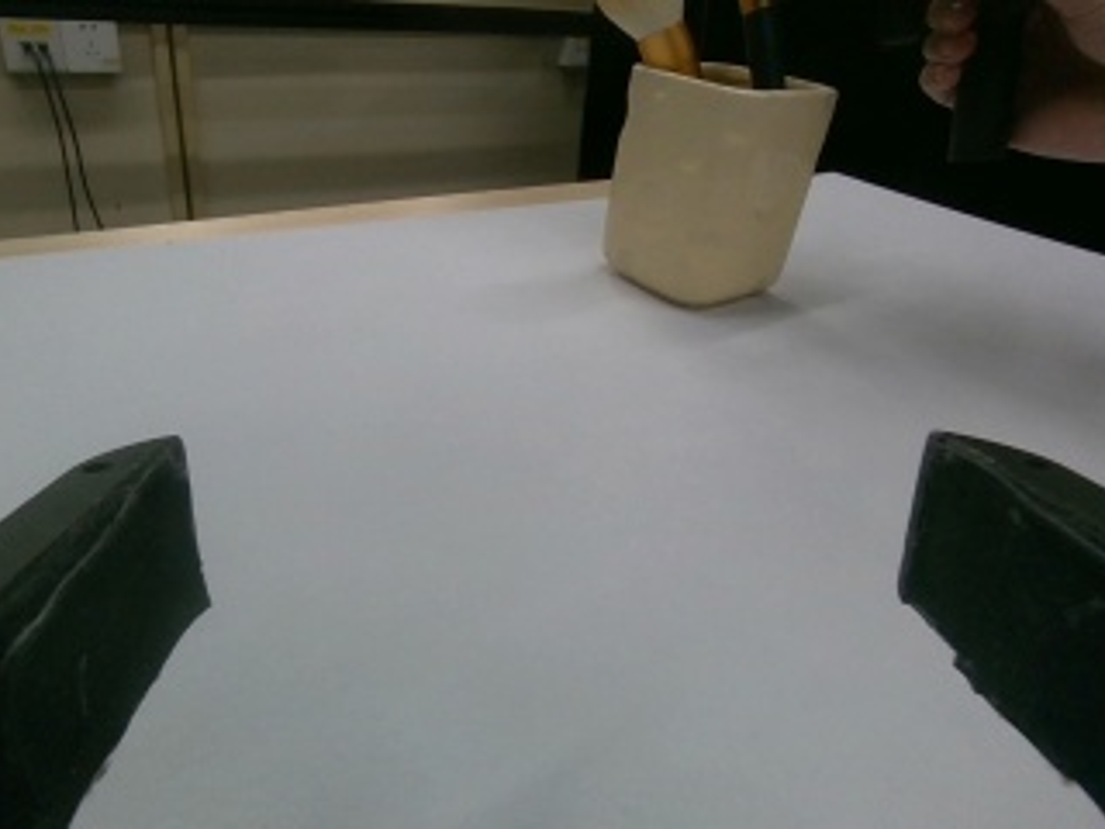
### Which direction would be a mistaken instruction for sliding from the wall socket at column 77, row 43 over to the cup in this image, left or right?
left

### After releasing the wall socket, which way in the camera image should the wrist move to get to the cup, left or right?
right

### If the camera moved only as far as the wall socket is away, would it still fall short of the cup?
no

